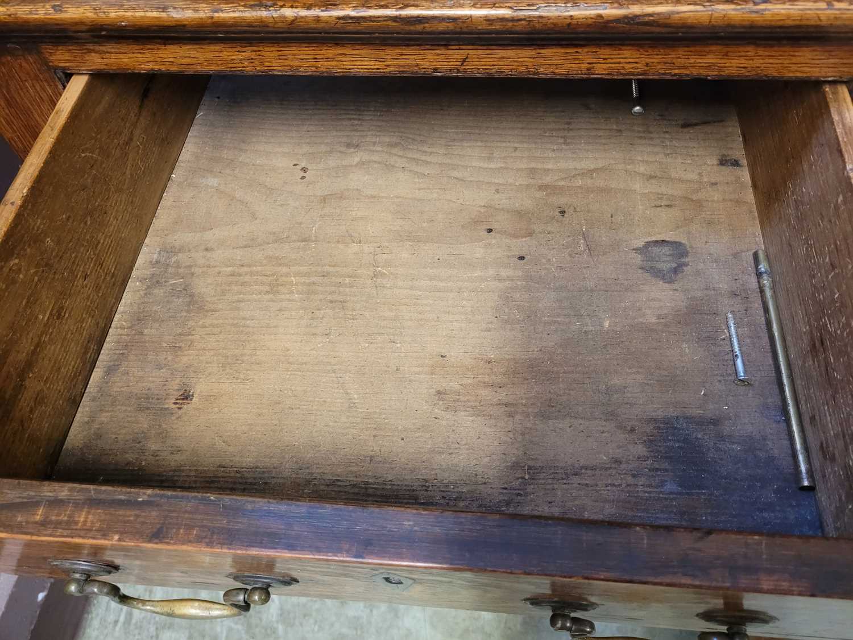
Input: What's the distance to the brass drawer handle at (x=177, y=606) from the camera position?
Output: The brass drawer handle at (x=177, y=606) sits about 56.8 cm away.
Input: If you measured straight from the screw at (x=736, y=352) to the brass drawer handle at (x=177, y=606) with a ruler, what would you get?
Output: approx 32.9 cm
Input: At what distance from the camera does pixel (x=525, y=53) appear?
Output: I'd say 56.8 cm.
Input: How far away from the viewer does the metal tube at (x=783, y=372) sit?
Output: Estimated at 58.1 cm.
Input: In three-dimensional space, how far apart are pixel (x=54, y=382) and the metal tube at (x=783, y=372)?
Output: 39.4 cm or so.
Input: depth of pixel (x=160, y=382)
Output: About 60.9 cm.
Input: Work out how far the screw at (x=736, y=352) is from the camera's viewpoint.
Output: 59.2 cm.
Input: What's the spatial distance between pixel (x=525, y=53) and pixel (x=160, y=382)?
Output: approx 27.0 cm
